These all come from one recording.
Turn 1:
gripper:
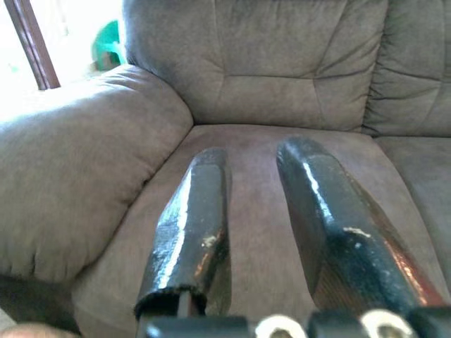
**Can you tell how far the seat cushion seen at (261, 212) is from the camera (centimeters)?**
43.7

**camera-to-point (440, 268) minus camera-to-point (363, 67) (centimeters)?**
-30.4

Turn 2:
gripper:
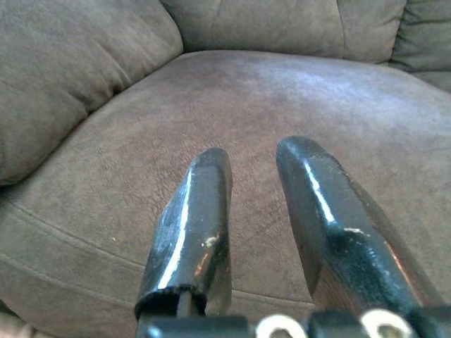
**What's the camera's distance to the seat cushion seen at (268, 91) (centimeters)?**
34.1

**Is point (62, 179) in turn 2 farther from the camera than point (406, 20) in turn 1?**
No

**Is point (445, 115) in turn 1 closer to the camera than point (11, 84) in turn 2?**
No

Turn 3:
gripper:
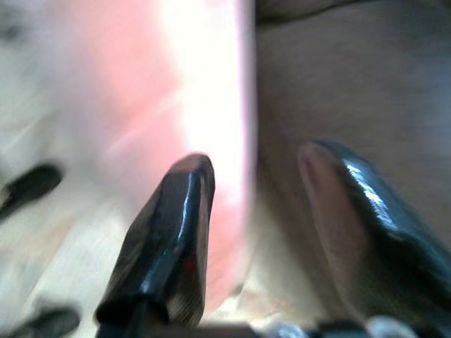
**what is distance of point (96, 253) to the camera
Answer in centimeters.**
63.9

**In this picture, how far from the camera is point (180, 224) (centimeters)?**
6.1

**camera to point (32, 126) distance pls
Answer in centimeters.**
81.8

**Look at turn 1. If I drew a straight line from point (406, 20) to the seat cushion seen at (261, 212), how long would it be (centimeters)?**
58.8

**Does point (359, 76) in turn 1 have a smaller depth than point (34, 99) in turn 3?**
Yes

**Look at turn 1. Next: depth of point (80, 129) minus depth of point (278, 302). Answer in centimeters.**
10.2

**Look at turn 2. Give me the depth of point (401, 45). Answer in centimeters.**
58.9

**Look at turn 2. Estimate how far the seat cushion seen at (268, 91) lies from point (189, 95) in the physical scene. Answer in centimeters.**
9.5

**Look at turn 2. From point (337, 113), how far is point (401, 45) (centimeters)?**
42.4

